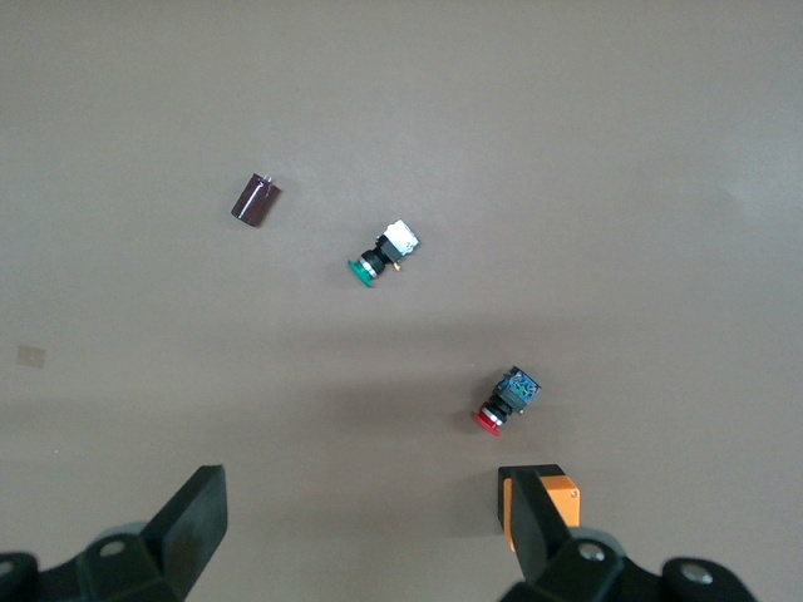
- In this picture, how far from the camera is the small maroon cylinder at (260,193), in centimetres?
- Around 52.0 centimetres.
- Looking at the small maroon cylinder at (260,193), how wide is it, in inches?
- My estimate is 1.3 inches.
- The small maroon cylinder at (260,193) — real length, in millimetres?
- Looks like 53 millimetres.
